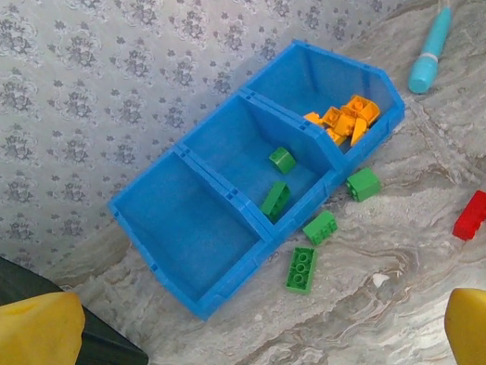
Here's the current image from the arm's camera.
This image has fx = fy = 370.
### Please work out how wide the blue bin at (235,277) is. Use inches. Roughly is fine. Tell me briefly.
Edge to edge, the blue bin at (235,277) spans 10 in.

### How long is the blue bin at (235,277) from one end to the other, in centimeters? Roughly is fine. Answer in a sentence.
At its longest, the blue bin at (235,277) measures roughly 46 cm.

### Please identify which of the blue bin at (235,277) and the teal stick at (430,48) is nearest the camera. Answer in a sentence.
Checking the blue bin at (235,277) against the teal stick at (430,48), the one with less depth is the blue bin.

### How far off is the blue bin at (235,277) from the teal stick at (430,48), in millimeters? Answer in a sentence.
The segment joining the teal stick at (430,48) and the blue bin at (235,277) has a length of 540 mm.

